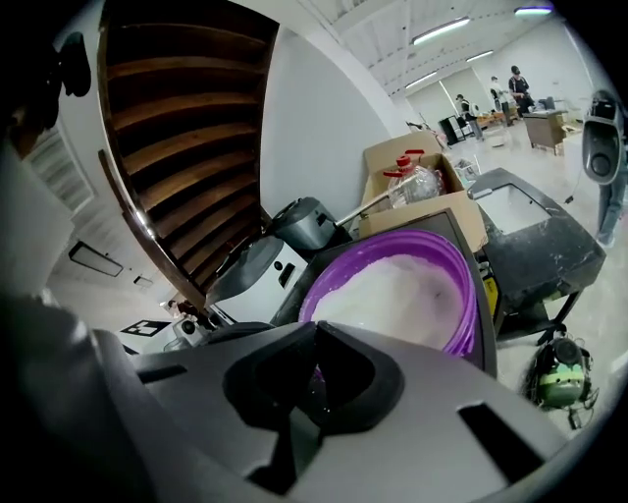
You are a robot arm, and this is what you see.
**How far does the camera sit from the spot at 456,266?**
9.6 cm

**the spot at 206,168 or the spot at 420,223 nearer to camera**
the spot at 420,223

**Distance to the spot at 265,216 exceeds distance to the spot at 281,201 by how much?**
36.1 cm

